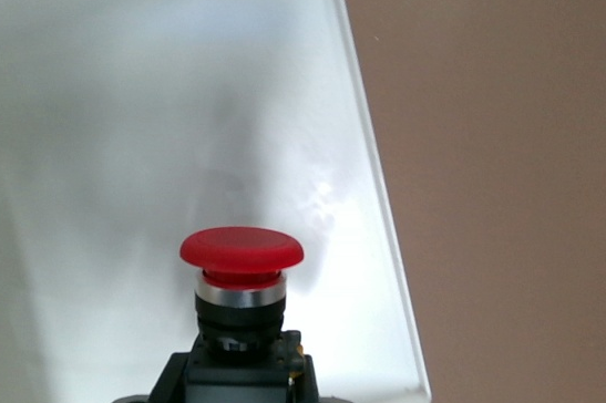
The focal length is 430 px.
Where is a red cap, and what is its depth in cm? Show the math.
Location: (245, 256)
Opposite edges: (182, 257), (303, 257)
Size in pixels = 303 - 182 = 121 px
Actual size ≈ 3.9 cm
Depth = focal length × actual size / size in pixels = 430 × 3.9 / 121 = 13.9 cm
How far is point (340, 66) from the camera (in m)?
0.214
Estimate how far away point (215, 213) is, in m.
0.218
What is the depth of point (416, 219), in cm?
35.7
